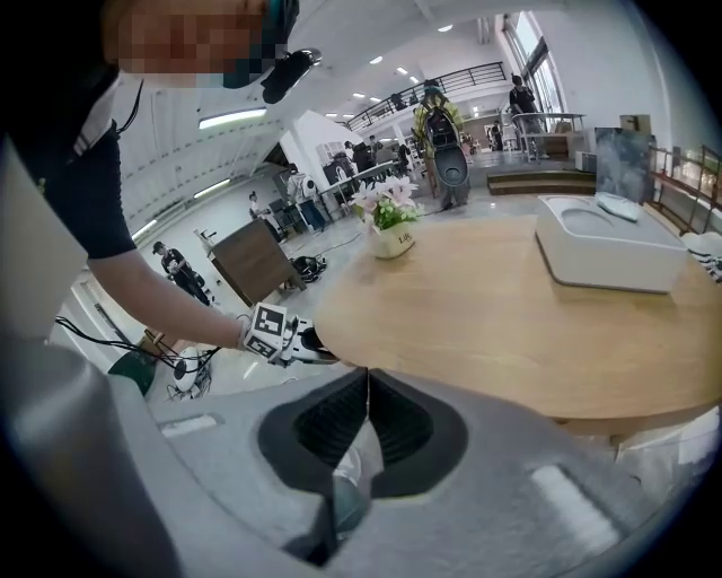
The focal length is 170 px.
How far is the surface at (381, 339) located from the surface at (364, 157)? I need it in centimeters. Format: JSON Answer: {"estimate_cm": 441.7}
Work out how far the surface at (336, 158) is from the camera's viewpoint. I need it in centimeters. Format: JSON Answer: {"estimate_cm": 353.2}
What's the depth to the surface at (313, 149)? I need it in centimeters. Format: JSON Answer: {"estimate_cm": 350.6}
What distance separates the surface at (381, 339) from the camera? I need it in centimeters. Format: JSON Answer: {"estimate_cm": 25.3}
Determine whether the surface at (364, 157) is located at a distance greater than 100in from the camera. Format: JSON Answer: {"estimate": true}
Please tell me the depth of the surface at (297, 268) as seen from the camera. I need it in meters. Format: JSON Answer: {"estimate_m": 1.932}
